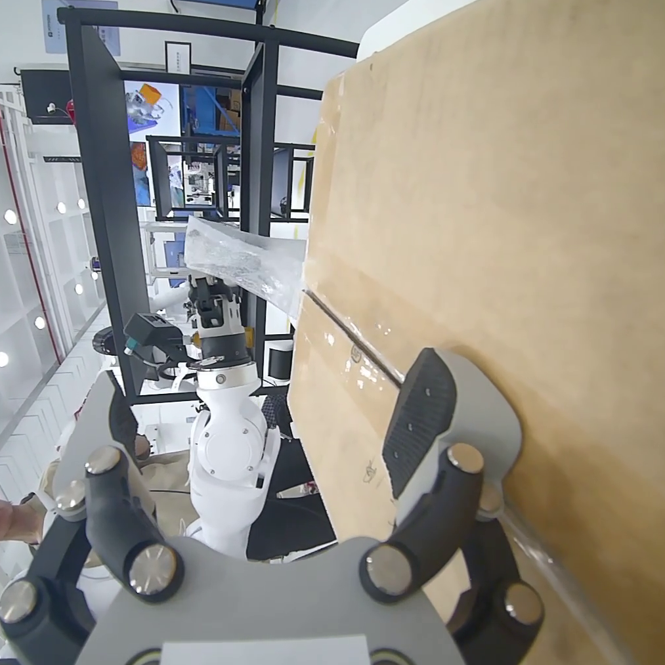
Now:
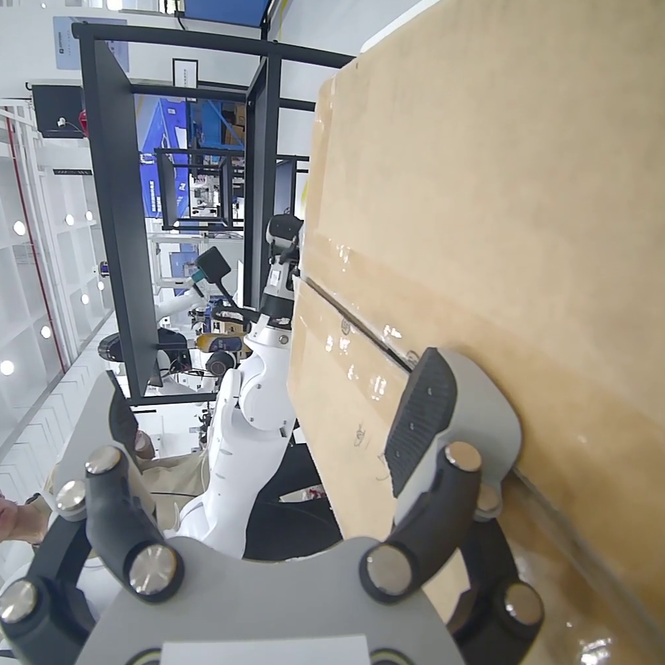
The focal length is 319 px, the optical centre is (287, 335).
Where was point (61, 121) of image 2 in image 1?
[51, 107]
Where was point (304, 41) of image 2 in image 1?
[302, 24]
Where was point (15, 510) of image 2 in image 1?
[10, 510]
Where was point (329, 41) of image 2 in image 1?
[327, 24]
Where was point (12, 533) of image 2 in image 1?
[8, 533]
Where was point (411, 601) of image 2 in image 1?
on the gripper
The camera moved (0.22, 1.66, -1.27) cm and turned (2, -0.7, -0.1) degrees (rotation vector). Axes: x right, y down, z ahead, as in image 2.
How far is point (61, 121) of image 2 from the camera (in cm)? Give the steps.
In image 1: (51, 107)
Lens distortion: too large to triangulate
Depth by eye ≈ 334.6 cm
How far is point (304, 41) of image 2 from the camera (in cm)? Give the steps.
In image 1: (302, 24)
Lens distortion: too large to triangulate
Depth by eye ≈ 232.5 cm
